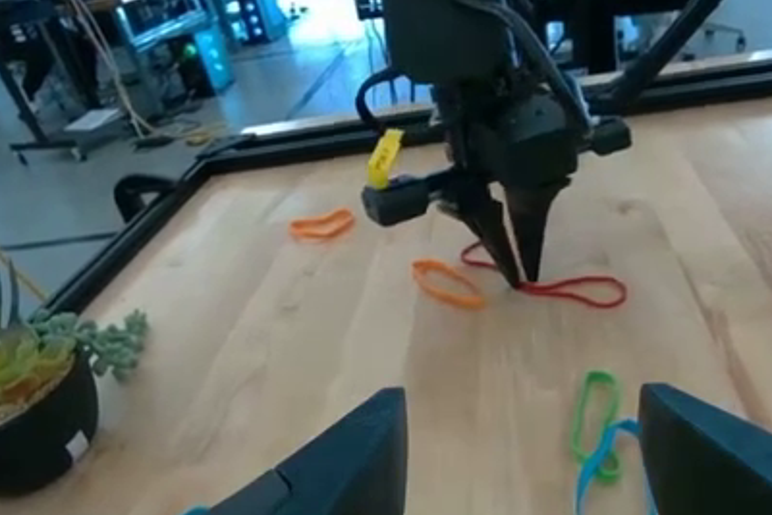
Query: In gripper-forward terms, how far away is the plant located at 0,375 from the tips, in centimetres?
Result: 19.1
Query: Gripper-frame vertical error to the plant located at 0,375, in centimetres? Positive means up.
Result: -9.3
